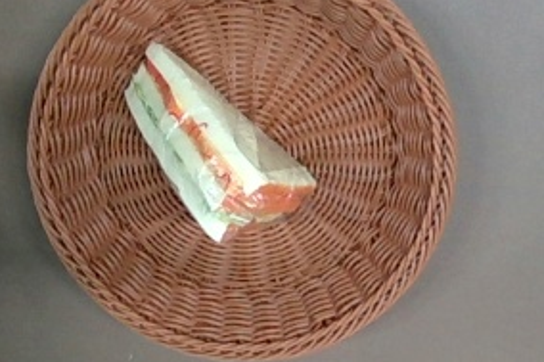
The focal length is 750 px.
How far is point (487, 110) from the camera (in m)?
0.553
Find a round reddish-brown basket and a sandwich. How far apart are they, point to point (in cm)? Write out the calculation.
Round reddish-brown basket: at (251, 330), depth ≈ 56.4 cm
Sandwich: at (217, 146), depth ≈ 45.3 cm
Offset across the image ≈ 12.9 cm
Depth offset = 56.4 − 45.3 = 11.1 cm
Straight-line distance = √(offset across the image² + depth offset²) = √(12.9² + 11.1²) = 17.0 cm
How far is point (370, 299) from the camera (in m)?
0.540
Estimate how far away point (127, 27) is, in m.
0.507
